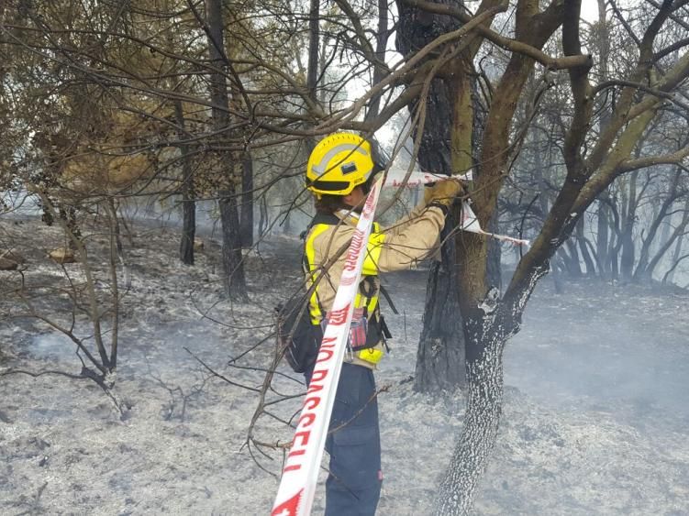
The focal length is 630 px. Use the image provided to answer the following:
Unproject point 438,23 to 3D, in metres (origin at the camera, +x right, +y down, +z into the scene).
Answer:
(0.70, -1.75, 4.71)

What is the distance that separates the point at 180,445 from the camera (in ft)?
16.0

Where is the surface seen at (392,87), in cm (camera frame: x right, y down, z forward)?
(19, -70, 257)

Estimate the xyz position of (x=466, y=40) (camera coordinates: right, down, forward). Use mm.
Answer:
(503, -896, 2603)

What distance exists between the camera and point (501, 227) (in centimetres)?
1767

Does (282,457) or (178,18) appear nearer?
(282,457)

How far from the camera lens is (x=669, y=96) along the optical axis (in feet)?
9.06

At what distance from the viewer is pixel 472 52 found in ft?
11.9

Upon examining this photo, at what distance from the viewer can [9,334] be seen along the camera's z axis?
6820 mm

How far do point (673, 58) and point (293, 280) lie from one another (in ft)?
31.2

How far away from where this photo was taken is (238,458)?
4.73m

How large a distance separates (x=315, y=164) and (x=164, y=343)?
197 inches

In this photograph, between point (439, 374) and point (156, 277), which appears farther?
point (156, 277)

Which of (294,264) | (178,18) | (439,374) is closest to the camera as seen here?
(439,374)

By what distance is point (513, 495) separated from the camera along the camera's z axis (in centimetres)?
447

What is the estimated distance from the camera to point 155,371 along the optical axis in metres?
6.47

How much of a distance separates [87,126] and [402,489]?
3.55m

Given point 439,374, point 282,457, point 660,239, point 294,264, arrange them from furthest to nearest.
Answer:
point 660,239 > point 294,264 > point 439,374 > point 282,457

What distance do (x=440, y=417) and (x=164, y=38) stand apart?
5592 millimetres

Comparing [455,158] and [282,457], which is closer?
[455,158]

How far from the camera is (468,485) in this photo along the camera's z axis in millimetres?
3743

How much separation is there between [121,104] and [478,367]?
2.41 meters

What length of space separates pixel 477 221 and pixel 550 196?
568 inches
